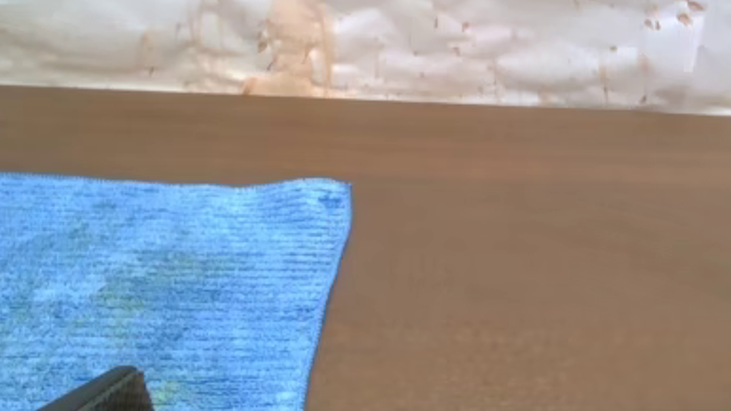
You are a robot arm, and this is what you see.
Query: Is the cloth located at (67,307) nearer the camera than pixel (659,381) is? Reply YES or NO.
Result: NO
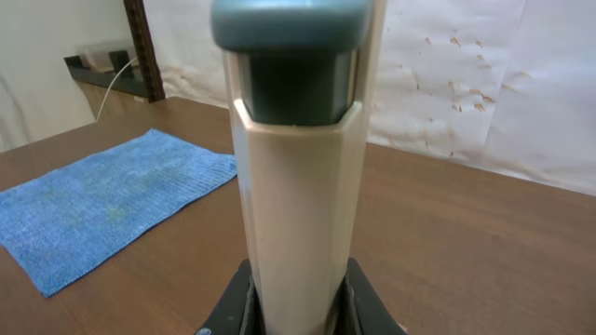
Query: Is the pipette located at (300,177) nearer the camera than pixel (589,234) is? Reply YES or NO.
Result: YES
